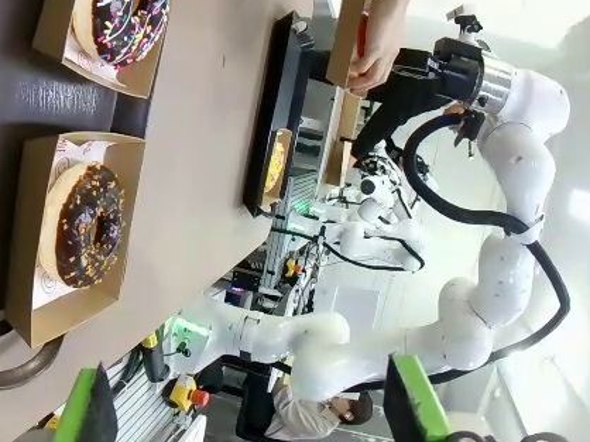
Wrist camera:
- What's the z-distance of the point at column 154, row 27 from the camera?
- Maybe 35.5 cm.
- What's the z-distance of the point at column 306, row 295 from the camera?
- Maybe 310.4 cm.
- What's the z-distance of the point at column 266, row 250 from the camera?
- Maybe 277.9 cm.
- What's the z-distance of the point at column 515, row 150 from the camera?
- Maybe 73.2 cm.
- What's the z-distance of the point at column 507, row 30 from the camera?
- Maybe 413.0 cm.
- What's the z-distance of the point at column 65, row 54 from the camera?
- Maybe 29.1 cm.
